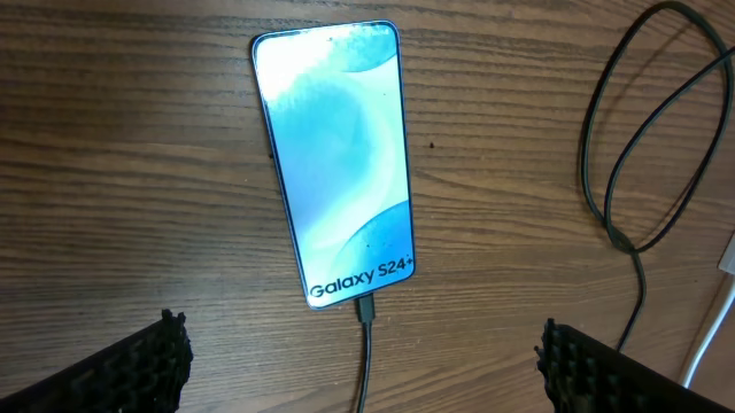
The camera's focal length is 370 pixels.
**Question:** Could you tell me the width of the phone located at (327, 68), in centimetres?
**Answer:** 7.5 centimetres

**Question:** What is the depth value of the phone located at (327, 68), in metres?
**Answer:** 0.186 metres

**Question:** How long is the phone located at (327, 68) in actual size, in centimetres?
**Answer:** 15.7 centimetres

